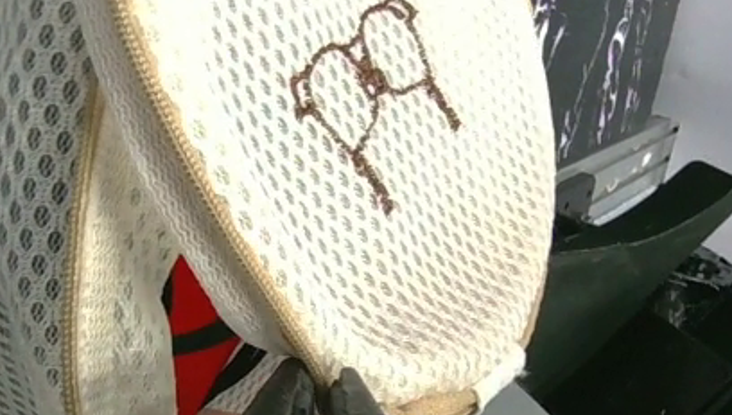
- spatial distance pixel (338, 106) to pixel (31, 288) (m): 0.067
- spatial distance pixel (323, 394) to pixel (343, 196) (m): 0.039
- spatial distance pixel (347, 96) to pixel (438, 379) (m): 0.061
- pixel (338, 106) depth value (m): 0.155
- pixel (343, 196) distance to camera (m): 0.152
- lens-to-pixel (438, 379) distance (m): 0.162
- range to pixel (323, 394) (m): 0.136
